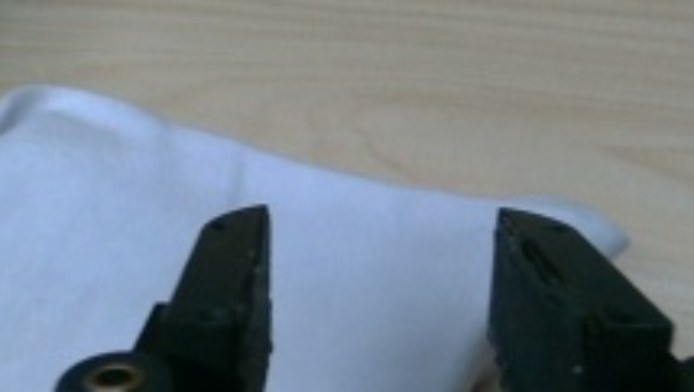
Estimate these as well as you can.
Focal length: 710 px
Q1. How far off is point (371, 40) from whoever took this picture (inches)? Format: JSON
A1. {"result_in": 8.6}

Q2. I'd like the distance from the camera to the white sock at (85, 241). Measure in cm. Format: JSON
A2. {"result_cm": 15.6}

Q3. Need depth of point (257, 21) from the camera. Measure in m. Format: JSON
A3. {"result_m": 0.228}

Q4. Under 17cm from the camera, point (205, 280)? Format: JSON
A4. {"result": true}

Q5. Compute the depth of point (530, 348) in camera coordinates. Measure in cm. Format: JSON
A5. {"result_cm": 8.4}

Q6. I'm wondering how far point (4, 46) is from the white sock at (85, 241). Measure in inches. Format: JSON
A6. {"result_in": 4.4}

